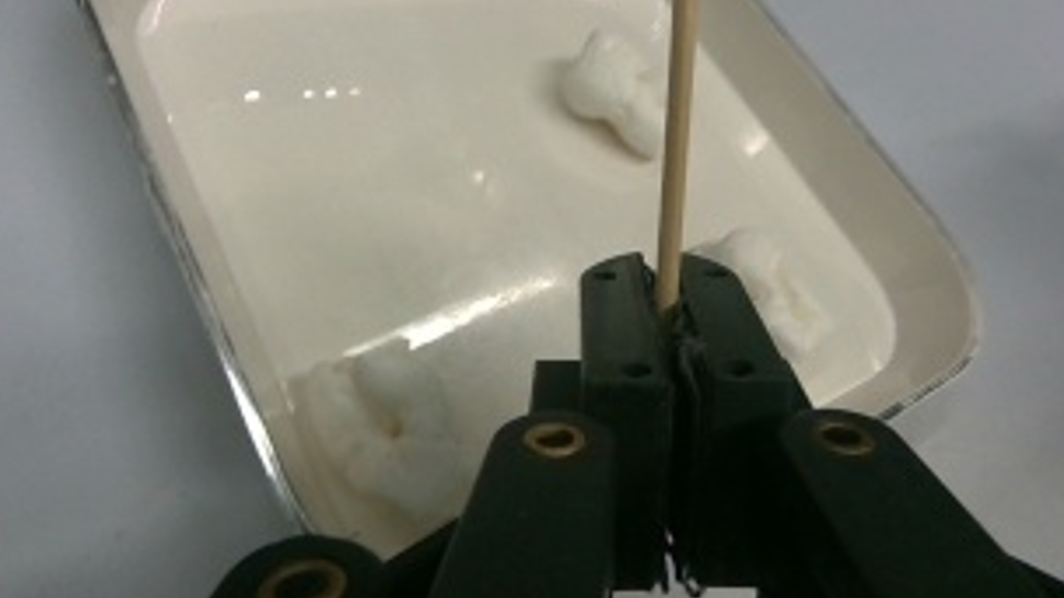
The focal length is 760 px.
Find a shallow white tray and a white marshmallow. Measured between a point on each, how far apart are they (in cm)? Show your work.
Shallow white tray: pixel (341, 22), depth ≈ 16.1 cm
White marshmallow: pixel (610, 92), depth ≈ 16.3 cm
Gap in the image plane ≈ 5.9 cm
Depth gap = 16.3 − 16.1 = 0.2 cm
Total distance = √(gap in the image plane² + depth gap²) = √(5.9² + 0.2²) = 5.9 cm
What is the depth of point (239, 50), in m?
0.147
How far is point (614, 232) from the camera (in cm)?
15.8
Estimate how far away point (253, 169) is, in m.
0.134
